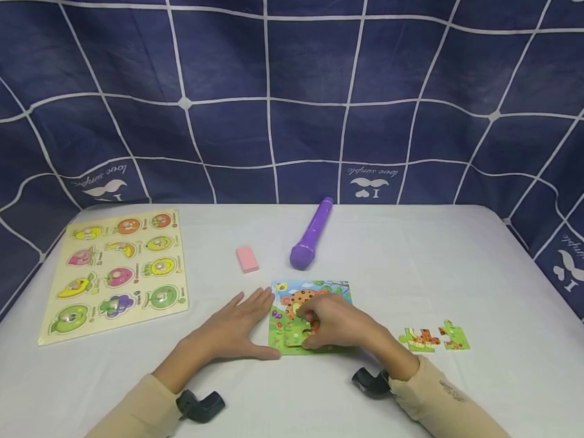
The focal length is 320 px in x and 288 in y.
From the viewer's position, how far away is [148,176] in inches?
29.43

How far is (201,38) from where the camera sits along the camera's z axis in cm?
51.2

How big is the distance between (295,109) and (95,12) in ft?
1.12

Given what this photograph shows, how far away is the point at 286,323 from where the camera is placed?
545 millimetres

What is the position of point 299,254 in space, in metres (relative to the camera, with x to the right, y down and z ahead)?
(0.015, 0.078, 0.632)

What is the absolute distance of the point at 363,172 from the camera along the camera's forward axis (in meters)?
0.73

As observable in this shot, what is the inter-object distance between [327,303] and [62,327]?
0.43 m

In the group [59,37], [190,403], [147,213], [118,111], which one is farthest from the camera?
[147,213]

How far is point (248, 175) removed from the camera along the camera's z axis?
0.72m

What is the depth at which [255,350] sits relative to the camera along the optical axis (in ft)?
1.63

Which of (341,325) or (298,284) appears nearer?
(341,325)

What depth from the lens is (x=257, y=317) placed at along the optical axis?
53.5 centimetres

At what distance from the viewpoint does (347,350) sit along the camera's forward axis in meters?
0.52

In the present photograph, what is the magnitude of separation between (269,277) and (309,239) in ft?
0.38

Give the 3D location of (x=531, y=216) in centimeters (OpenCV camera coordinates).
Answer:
(55.5, -0.8, 71.4)

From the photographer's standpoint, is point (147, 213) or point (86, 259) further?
point (147, 213)

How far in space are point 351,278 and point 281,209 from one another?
28.9cm

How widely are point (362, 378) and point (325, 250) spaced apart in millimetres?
291

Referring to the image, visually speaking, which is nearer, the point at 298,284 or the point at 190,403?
the point at 190,403

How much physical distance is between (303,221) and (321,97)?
0.33 meters

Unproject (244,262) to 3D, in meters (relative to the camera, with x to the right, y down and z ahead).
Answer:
(-0.094, 0.095, 0.643)

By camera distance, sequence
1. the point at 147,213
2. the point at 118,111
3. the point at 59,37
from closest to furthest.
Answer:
the point at 59,37, the point at 118,111, the point at 147,213

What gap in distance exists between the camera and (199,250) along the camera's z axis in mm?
668
